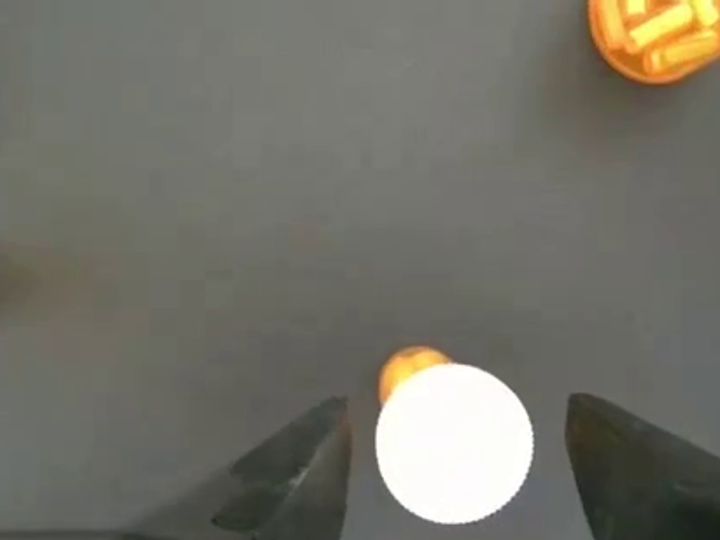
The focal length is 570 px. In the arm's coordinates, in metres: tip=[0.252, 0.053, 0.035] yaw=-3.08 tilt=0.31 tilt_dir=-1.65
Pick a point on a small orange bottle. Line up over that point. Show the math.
Small orange bottle: at (454, 461)
Where the gripper would land: (458, 415)
Gap right in the image ≈ -0.003 m
Gap up in the image ≈ -0.004 m
Image right, in the arm's axes = (cos(yaw), sin(yaw)) = (cos(-3.08), sin(-3.08)) = (-0.998, -0.062)
Image up, in the arm's axes = (-sin(yaw), cos(yaw)) = (0.062, -0.998)
Move = gap right × image right + gap up × image up = -0.003 × (-0.998, -0.062) + (-0.004) × (0.062, -0.998) = (0.003, 0.004) m
New position = tip + move = (0.252, 0.053) + (0.003, 0.004) = (0.255, 0.057) m
Distance to move = √(0.003² + 0.004²) = 0.005 m
Lined up to begin with (within 0.02 m)? 0.005 < 0.02, so yes
